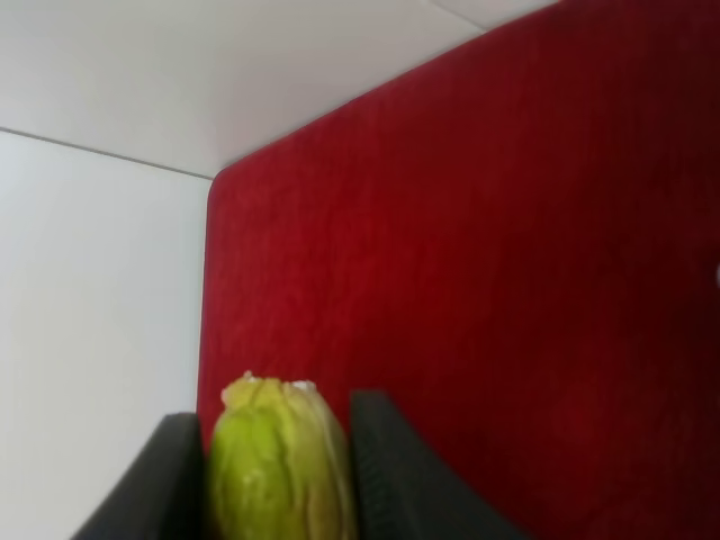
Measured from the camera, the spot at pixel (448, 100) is 38.7 cm away.
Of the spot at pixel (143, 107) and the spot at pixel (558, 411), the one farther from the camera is the spot at pixel (143, 107).
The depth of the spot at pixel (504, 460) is 33.7 cm.
